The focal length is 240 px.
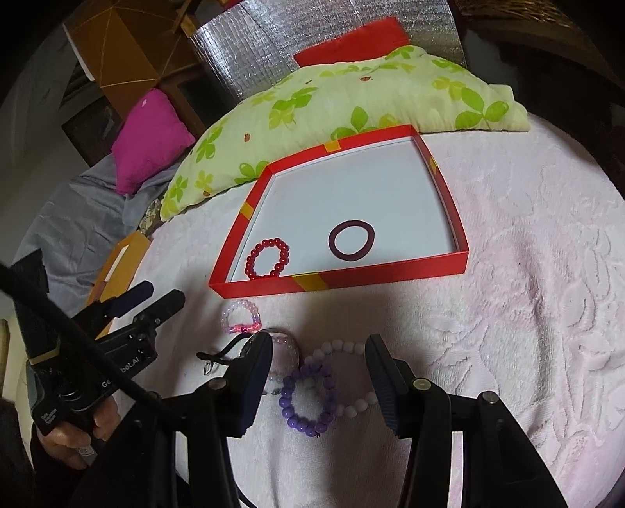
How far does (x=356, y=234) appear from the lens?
9.58 inches

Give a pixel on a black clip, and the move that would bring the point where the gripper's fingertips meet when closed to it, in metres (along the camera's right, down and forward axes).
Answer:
[219, 356], offset (-0.104, 0.050, 0.101)

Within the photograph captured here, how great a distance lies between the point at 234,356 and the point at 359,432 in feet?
0.47

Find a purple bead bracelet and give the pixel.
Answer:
(309,395)

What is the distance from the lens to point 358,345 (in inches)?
7.19

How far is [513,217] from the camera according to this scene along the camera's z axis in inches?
7.27

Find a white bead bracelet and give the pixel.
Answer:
[348,377]

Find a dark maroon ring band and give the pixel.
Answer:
(352, 239)

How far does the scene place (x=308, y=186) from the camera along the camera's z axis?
1.107 ft

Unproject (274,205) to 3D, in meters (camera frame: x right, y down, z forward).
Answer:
(-0.063, -0.104, 0.345)

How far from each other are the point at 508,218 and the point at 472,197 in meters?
0.05

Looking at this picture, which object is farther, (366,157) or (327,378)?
(366,157)

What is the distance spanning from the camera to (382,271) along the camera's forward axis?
0.19 metres

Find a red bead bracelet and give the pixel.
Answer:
[268, 259]

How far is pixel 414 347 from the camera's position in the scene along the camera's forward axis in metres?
0.16

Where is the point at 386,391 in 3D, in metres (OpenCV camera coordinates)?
(0.027, 0.045, 0.083)

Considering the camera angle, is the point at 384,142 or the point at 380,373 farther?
the point at 384,142

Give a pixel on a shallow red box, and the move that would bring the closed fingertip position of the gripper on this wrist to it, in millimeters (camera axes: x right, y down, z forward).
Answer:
(391,276), offset (61, -36, 64)

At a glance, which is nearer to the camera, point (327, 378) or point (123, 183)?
point (327, 378)

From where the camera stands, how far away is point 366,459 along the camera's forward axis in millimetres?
130

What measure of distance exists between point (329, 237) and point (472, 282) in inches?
5.98

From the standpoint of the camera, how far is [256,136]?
40.0cm

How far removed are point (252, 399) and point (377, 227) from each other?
0.20 metres
